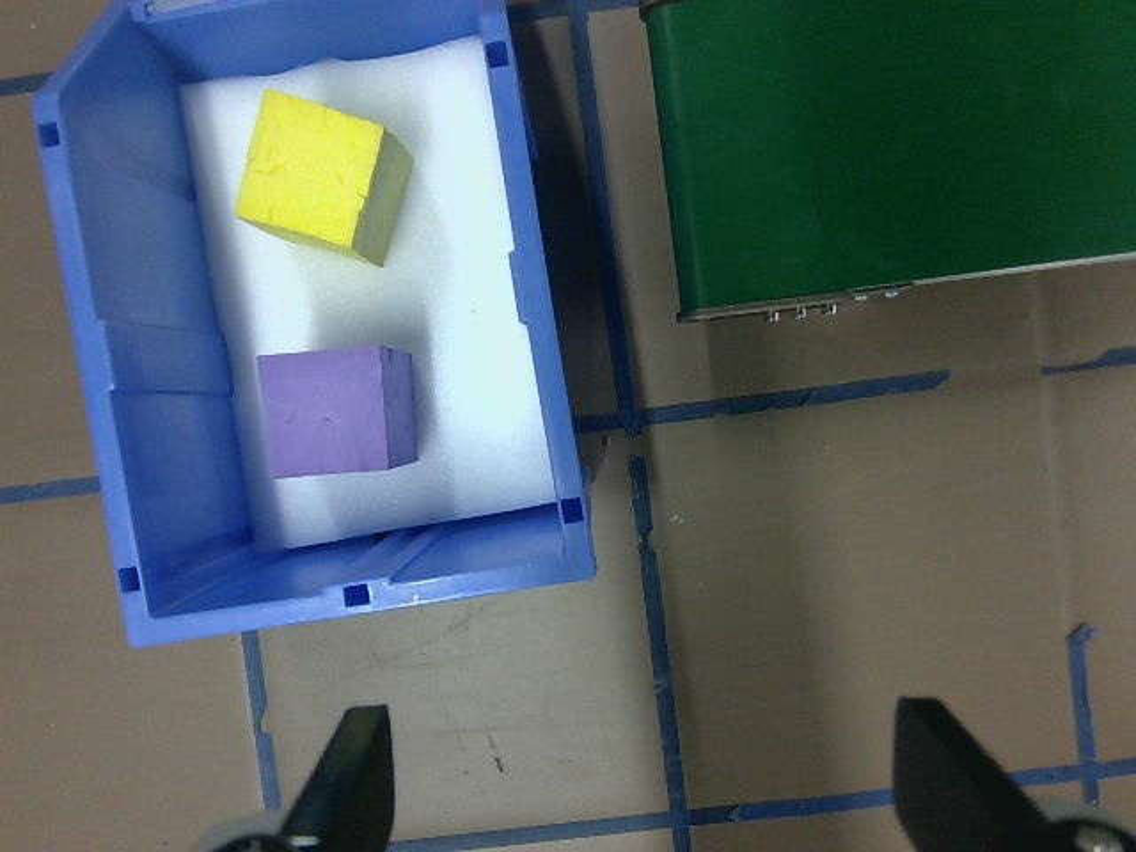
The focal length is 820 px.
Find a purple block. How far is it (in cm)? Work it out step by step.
Position in the image: (338, 407)
Edges: (263, 417), (412, 404)
Apparent size = √((412 - 263)² + (417 - 404)²) = 150 px
Actual size ≈ 7.2 cm
Depth = focal length · actual size / apparent size = 820 · 7.2 / 150 = 39.4 cm
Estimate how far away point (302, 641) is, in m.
0.484
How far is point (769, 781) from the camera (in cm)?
47.5
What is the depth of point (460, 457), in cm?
44.0
